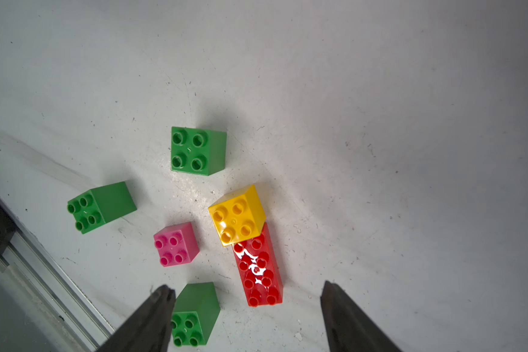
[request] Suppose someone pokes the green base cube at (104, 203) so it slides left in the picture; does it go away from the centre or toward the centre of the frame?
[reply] away from the centre
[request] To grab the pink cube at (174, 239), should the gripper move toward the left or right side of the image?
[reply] left
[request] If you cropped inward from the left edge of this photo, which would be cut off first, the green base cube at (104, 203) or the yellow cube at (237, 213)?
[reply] the green base cube
